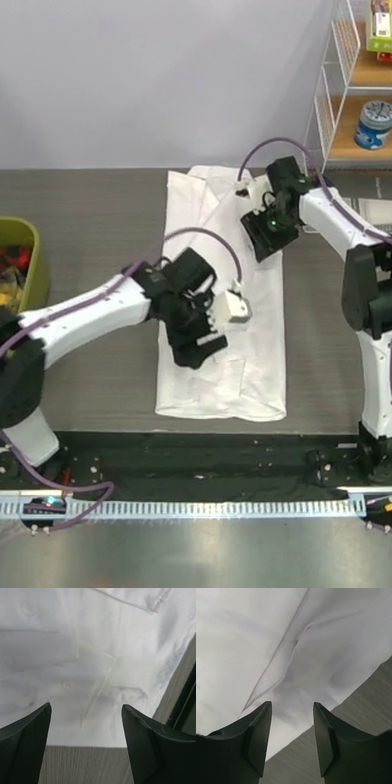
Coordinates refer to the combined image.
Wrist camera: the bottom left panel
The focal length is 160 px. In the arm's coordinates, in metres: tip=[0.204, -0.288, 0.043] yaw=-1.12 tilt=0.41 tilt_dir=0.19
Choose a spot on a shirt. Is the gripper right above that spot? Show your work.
Shirt: pixel (83, 657)
Spot straight below the gripper: (84, 689)
Gap right in the picture: about 0.000 m
Gap up in the picture: about 0.036 m
Picture right, in the arm's axes = (cos(yaw), sin(yaw)) = (cos(-1.12), sin(-1.12)) = (0.436, -0.900)
Picture up, in the arm's axes = (-sin(yaw), cos(yaw)) = (0.900, 0.436)
Move = gap right * picture right + gap up * picture up = 0.000 * (0.436, -0.900) + 0.036 * (0.900, 0.436) = (0.032, 0.016) m
Goal = tip + move = (0.204, -0.288) + (0.032, 0.016) = (0.236, -0.272) m
Distance to move = sqrt(0.032^2 + 0.016^2) = 0.036 m
Lined up (within 0.02 m)? 0.036 >= 0.02, so no
